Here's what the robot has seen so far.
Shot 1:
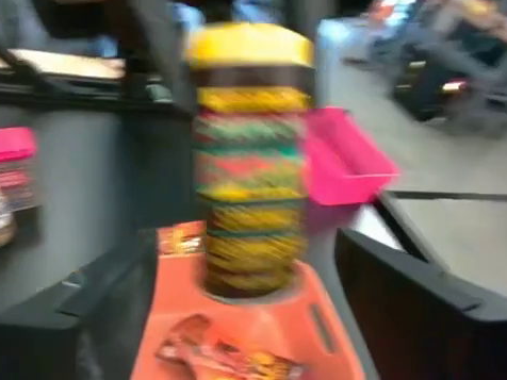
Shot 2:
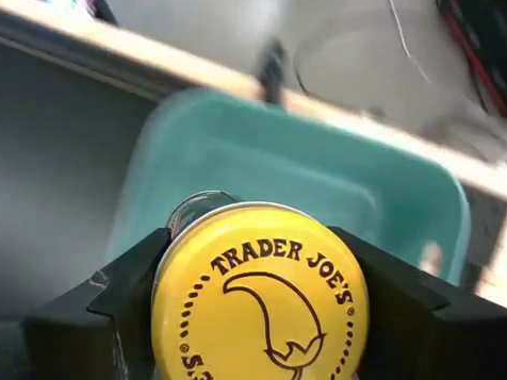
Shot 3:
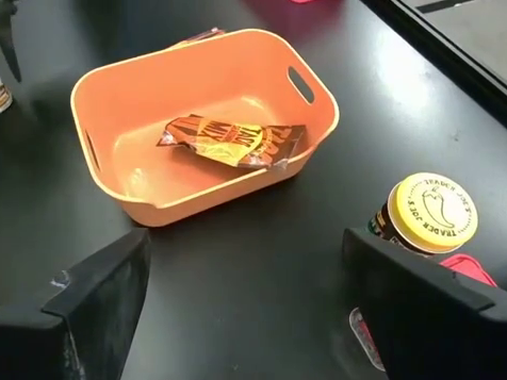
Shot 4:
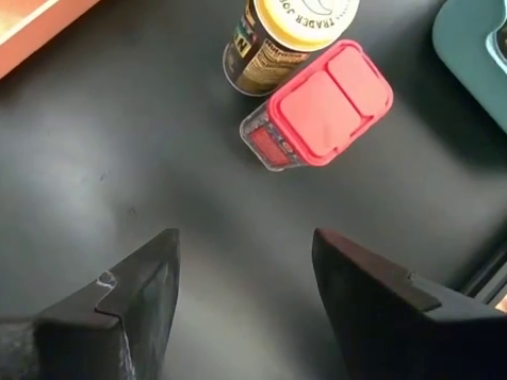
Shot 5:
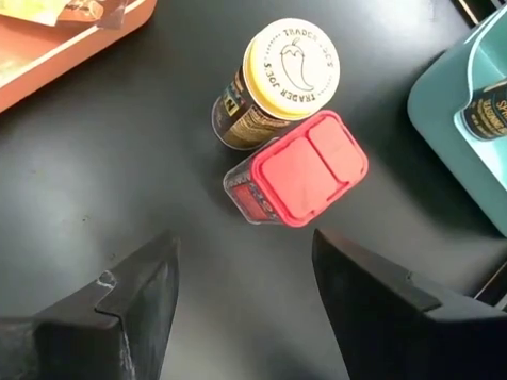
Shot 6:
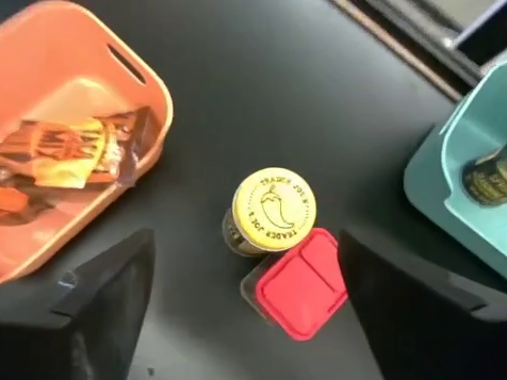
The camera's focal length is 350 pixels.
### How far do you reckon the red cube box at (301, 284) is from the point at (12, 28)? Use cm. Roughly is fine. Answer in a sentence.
The actual distance between the red cube box at (301, 284) and the point at (12, 28) is close to 28 cm.

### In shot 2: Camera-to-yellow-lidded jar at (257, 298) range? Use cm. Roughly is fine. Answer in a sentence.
The distance between the camera and the yellow-lidded jar at (257, 298) comes out to 7 cm.

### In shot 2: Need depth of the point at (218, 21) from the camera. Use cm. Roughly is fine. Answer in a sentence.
The distance between the camera and the point at (218, 21) comes out to 115 cm.

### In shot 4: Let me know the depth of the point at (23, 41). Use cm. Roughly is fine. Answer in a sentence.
The range from the camera to the point at (23, 41) is 19 cm.

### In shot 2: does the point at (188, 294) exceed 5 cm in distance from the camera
Yes

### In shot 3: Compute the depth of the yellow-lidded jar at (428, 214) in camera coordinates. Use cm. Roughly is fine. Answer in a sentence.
From where the picture was taken, the yellow-lidded jar at (428, 214) is about 21 cm away.

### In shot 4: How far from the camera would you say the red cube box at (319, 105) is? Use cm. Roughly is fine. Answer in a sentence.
The red cube box at (319, 105) lies at roughly 19 cm from the camera.

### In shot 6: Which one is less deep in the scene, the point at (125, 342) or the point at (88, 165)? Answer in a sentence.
Looking at the point at (125, 342) and the point at (88, 165), the camera sits closer to the point at (125, 342).

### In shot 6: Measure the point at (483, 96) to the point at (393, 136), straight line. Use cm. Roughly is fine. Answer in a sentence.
Going straight from the point at (483, 96) to the point at (393, 136) covers 8 cm.

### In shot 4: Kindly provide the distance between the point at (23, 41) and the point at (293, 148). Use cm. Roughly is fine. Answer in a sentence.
In the real scene, the point at (23, 41) and the point at (293, 148) are separated by 17 cm, point to point.

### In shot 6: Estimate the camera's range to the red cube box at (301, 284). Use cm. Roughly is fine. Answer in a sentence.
The distance between the lens and the red cube box at (301, 284) is 23 cm.

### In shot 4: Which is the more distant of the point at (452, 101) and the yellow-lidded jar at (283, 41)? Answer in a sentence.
Comparing the point at (452, 101) with the yellow-lidded jar at (283, 41), the object at greater depth is the point at (452, 101).

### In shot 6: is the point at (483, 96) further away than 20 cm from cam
Yes

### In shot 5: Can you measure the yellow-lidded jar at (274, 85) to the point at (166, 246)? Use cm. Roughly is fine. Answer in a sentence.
The 3D distance between the yellow-lidded jar at (274, 85) and the point at (166, 246) comes to 11 cm.

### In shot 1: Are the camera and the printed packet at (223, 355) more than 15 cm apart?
Yes

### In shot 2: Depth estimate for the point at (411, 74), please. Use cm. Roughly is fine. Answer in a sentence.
The point at (411, 74) is at a depth of 122 cm.

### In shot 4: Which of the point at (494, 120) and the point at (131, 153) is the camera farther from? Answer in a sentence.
Between the point at (494, 120) and the point at (131, 153), the object deeper in the scene is the point at (494, 120).

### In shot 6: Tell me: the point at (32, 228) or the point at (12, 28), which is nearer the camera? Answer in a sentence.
For the point at (32, 228) versus the point at (12, 28), closer to the camera is the point at (12, 28).

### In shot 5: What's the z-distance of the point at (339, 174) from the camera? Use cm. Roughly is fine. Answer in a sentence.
The point at (339, 174) appears at a camera distance of 20 cm.

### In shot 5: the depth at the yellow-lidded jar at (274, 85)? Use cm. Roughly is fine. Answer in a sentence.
From where the picture was taken, the yellow-lidded jar at (274, 85) is about 17 cm away.

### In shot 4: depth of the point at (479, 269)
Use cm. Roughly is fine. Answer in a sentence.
The estimated depth of the point at (479, 269) from the camera is 31 cm.

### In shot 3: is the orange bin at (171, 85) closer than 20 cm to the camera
No

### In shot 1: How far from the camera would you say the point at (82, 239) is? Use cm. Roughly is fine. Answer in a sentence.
The camera is separated from the point at (82, 239) by 37 cm.

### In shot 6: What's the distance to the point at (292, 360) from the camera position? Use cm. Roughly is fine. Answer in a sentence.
The point at (292, 360) is at a depth of 29 cm.

